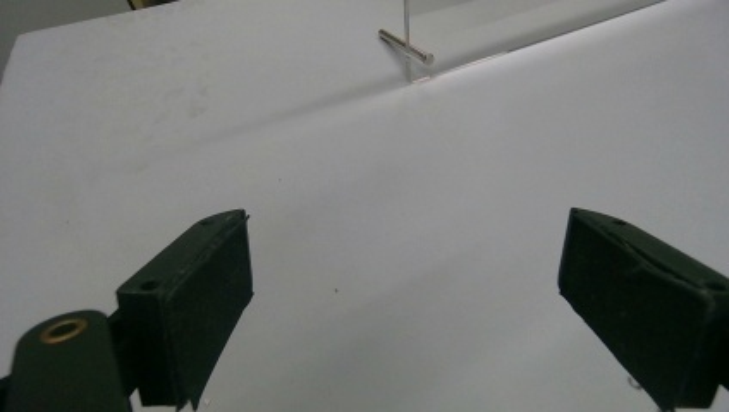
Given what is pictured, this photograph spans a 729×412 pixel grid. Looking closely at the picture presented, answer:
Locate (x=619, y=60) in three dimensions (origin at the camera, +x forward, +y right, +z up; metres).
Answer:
(0.274, 0.189, 0.108)

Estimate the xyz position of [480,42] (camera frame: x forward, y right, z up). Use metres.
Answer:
(0.295, 0.092, 0.131)

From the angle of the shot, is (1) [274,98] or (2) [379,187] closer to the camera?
(2) [379,187]

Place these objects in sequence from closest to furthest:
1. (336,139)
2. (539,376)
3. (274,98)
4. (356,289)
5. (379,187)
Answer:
(539,376) → (356,289) → (379,187) → (336,139) → (274,98)

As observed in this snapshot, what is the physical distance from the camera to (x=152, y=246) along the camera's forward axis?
185 mm

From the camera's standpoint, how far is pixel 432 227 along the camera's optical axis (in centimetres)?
18.7

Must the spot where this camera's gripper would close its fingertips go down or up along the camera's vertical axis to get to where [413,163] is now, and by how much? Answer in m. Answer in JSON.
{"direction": "up", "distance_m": 0.032}

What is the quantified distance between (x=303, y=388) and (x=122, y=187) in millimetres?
155

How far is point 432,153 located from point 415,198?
0.036 metres

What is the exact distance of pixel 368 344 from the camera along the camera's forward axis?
152 mm

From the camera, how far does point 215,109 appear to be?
0.824ft

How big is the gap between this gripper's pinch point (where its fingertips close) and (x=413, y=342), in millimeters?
62

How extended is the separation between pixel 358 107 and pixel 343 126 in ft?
0.069

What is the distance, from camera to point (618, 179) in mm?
203

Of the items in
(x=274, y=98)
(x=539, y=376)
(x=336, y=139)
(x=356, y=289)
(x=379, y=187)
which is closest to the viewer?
(x=539, y=376)

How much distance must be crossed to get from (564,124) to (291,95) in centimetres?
18.0

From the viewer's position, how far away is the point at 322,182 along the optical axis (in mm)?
207

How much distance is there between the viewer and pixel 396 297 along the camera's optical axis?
0.164m

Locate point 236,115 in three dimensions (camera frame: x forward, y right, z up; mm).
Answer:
(246, -85, 60)

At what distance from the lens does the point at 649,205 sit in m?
0.192

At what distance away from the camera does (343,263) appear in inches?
6.92

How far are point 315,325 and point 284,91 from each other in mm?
170

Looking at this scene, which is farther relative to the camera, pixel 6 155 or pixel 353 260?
pixel 6 155

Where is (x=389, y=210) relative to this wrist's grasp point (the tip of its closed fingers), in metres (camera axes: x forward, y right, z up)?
(0.081, 0.003, 0.005)

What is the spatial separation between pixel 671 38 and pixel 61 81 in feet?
1.544

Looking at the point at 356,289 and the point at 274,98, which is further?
the point at 274,98

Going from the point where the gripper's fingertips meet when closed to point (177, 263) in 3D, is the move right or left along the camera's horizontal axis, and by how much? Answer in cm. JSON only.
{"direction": "left", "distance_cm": 4.5}
